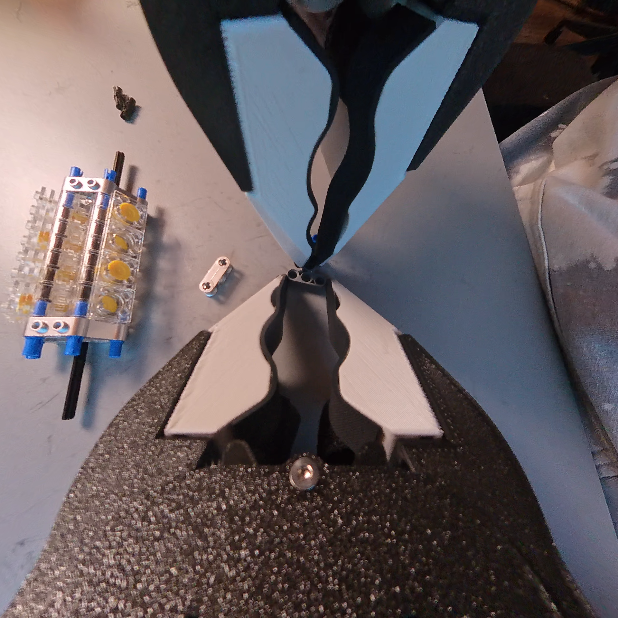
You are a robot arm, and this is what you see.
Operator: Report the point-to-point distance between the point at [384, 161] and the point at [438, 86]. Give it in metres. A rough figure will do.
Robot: 0.02
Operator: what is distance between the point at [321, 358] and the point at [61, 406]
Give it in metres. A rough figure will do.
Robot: 0.13
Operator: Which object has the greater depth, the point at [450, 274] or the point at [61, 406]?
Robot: point at [450, 274]
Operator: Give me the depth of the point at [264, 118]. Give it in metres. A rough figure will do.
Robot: 0.07
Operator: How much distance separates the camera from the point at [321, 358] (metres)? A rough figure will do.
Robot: 0.14
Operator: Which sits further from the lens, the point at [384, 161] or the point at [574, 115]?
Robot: point at [574, 115]
